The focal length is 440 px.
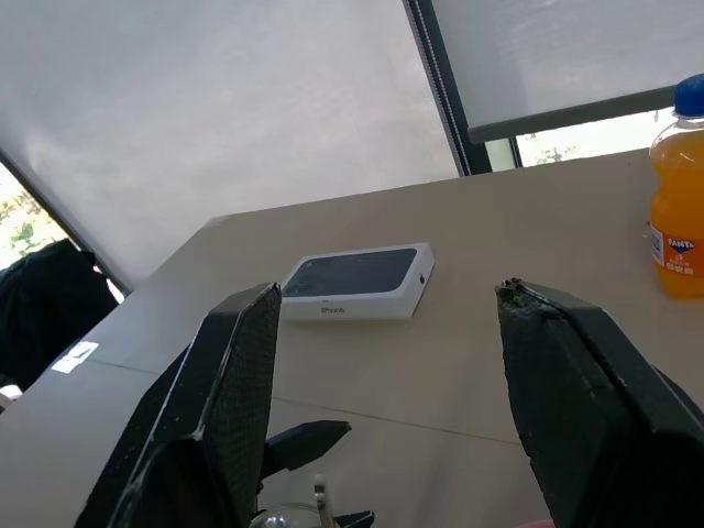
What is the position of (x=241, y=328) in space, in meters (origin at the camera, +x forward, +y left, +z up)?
(0.074, 0.018, -0.011)

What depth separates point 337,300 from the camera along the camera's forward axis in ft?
1.54

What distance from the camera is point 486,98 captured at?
698 millimetres

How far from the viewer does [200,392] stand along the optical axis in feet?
0.20

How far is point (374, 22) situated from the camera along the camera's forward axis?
0.73m

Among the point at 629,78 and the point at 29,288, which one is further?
the point at 29,288

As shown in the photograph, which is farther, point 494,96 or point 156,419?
point 494,96

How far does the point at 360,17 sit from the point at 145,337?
24.56 inches

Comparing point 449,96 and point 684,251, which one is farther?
point 449,96

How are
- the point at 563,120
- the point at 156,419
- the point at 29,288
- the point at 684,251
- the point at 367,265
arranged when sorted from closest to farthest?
the point at 156,419
the point at 684,251
the point at 367,265
the point at 563,120
the point at 29,288

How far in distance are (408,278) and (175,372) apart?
0.39 metres

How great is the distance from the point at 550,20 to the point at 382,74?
0.28m

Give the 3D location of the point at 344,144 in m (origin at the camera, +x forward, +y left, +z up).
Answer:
(0.903, 0.006, 0.241)

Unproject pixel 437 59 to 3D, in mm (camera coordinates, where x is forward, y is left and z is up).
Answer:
(696, -141, 321)

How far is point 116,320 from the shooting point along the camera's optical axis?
0.76 m

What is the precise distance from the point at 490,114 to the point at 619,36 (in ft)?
0.65

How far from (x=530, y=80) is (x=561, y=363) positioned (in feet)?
2.27

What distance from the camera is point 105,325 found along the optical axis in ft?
2.50

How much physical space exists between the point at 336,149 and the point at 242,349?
34.75 inches

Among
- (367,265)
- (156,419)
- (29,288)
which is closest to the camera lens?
(156,419)

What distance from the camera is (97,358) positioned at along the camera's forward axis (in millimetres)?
677

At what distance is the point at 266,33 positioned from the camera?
2.705 feet

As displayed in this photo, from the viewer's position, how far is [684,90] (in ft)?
0.86
